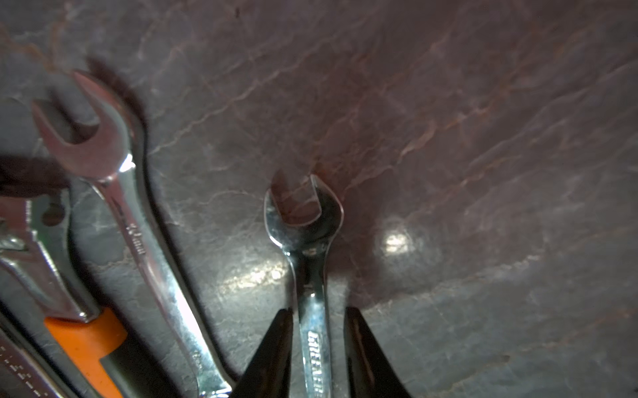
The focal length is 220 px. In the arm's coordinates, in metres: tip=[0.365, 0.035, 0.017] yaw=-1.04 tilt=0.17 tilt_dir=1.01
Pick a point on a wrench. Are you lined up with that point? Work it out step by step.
Wrench: pixel (313, 262)
Going straight down, the gripper lands at: (317, 315)
Gap right in the picture ≈ -0.001 m
Gap up in the picture ≈ 0.025 m
Picture right, in the arm's axes = (cos(yaw), sin(yaw)) = (cos(-1.04), sin(-1.04)) = (0.506, -0.862)
Picture up, in the arm's axes = (-sin(yaw), cos(yaw)) = (0.862, 0.506)
Move = gap right × picture right + gap up × picture up = -0.001 × (0.506, -0.862) + 0.025 × (0.862, 0.506) = (0.021, 0.014) m
Goal = tip + move = (0.365, 0.035) + (0.021, 0.014) = (0.386, 0.049) m
Distance to move = √(0.021² + 0.014²) = 0.025 m
Lined up (within 0.02 m)? 0.025 ≥ 0.02, so no
